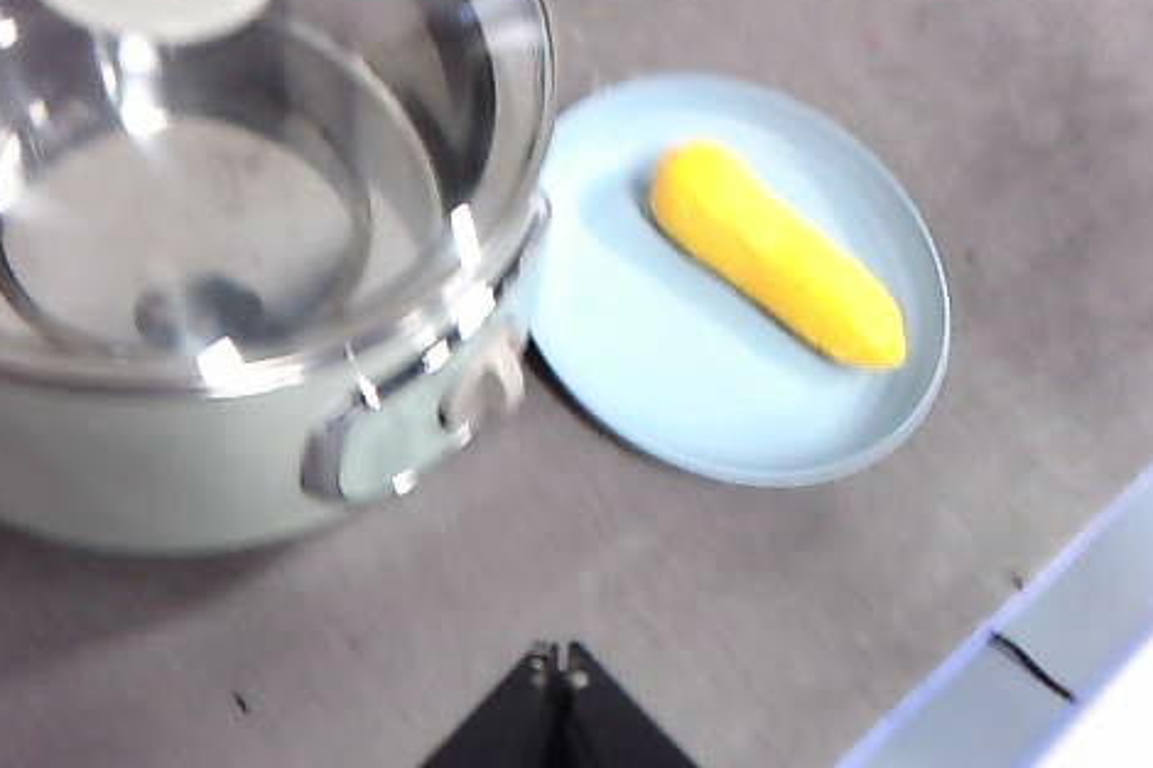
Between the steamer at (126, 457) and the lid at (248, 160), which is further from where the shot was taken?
lid
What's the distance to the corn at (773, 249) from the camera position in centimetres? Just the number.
47.0
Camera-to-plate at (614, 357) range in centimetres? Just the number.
46.6
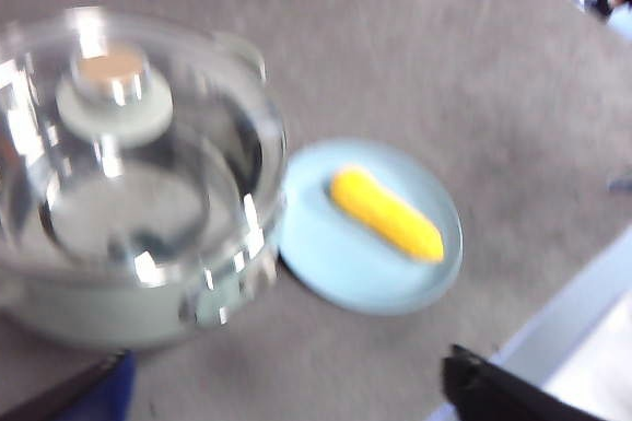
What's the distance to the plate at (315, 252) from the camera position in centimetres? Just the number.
47.9
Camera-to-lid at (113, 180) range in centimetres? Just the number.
44.7
